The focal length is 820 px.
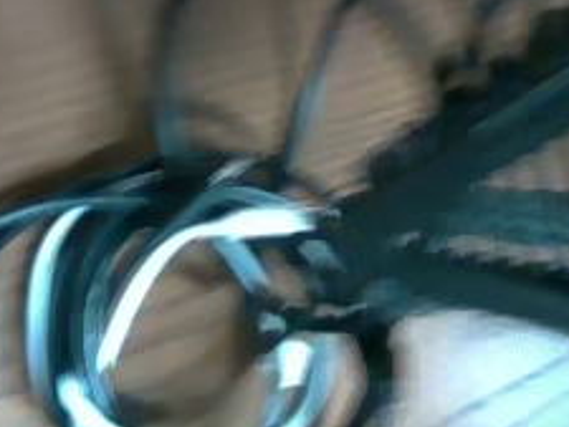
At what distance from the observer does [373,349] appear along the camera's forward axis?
281 millimetres

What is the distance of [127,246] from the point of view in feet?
0.743

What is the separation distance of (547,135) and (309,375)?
147 millimetres

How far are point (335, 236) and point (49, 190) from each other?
0.094 m

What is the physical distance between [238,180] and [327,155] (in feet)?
0.165

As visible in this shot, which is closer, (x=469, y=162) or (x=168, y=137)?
(x=469, y=162)

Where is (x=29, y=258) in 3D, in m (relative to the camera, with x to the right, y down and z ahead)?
(-0.068, 0.012, 0.214)

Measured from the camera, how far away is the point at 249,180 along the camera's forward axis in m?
0.252

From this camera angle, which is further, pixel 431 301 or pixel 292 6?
pixel 292 6

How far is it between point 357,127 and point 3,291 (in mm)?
142

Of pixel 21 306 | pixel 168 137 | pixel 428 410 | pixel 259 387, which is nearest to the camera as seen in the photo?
pixel 21 306

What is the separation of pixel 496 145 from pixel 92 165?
0.410 feet

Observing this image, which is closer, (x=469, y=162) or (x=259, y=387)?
(x=469, y=162)

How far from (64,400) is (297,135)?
0.387 ft

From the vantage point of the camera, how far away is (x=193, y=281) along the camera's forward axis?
249mm

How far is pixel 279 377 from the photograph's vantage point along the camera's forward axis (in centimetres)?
26.5

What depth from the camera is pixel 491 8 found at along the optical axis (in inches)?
13.76

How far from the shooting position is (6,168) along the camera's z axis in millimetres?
210

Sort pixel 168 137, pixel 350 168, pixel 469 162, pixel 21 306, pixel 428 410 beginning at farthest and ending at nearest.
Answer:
pixel 428 410, pixel 350 168, pixel 168 137, pixel 21 306, pixel 469 162

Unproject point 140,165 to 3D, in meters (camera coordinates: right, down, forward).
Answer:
(-0.042, -0.014, 0.234)

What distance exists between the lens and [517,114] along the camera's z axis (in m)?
0.134

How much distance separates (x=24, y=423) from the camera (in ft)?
0.694

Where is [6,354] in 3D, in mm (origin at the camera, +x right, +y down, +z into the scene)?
(-73, 37, 209)
